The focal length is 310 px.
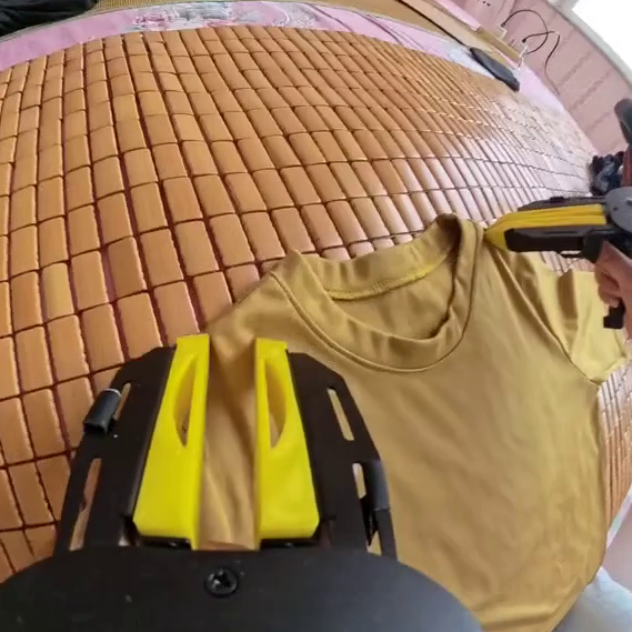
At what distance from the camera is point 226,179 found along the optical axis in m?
0.212

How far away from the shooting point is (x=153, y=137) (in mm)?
200

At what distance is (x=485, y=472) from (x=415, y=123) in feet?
1.170

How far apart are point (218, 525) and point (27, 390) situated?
13.6 cm

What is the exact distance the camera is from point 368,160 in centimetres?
27.3

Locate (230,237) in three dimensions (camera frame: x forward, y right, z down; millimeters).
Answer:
(196, -54, -52)

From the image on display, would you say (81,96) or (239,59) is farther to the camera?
(239,59)

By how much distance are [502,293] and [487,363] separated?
7.8 centimetres

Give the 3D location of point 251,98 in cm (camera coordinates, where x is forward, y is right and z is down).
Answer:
(25.4, -4.9, -20.8)

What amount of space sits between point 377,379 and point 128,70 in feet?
1.194

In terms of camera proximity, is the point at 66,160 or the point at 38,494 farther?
the point at 66,160

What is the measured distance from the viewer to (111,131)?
190 millimetres

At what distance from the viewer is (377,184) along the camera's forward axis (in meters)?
0.263

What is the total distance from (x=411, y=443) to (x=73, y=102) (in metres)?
0.397

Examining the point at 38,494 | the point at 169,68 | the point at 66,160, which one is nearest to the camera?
the point at 38,494

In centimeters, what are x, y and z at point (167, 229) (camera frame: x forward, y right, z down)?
(18.2, -9.4, -5.8)

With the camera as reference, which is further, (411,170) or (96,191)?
(411,170)

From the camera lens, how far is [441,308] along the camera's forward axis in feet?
0.796

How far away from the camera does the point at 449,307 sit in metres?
0.244

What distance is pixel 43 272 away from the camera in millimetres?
144

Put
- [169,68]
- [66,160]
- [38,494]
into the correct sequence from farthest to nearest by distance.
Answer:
[169,68] > [66,160] > [38,494]

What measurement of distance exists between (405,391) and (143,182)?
0.231 m

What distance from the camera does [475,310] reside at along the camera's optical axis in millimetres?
257
